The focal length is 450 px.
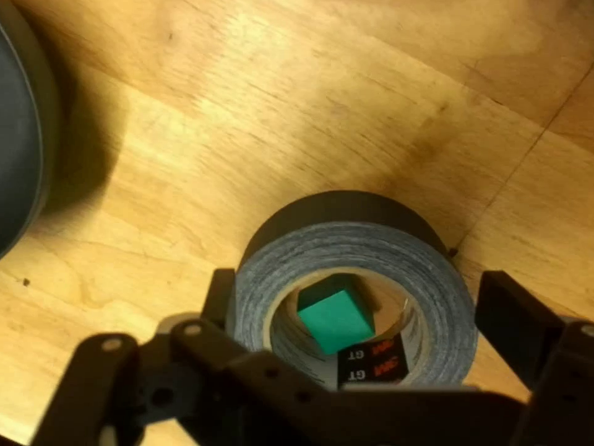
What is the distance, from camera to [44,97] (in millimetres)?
191

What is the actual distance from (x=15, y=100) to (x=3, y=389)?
223mm

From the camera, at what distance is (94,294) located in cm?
29.2

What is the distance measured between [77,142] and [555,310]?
29.2cm

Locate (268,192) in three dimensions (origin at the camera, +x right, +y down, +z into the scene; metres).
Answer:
(-0.016, -0.017, 0.257)

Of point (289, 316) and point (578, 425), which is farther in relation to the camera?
point (289, 316)

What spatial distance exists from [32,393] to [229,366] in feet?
1.04

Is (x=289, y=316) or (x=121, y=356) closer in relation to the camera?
(x=121, y=356)

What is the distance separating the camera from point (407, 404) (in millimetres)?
93

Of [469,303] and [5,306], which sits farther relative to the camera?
[5,306]

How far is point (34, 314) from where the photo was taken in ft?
0.99

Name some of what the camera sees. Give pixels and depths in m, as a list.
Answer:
- label (374, 360): 0.268 m
- seal tape (351, 248): 0.213 m

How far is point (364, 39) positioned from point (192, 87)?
9.1 centimetres

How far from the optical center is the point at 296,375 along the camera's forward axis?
0.09 meters

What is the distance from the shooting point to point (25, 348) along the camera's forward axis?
31.4cm

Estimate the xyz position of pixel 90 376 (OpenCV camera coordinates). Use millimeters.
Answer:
(-44, 33, 94)

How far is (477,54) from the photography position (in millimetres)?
222

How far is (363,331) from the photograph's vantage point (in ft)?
0.84
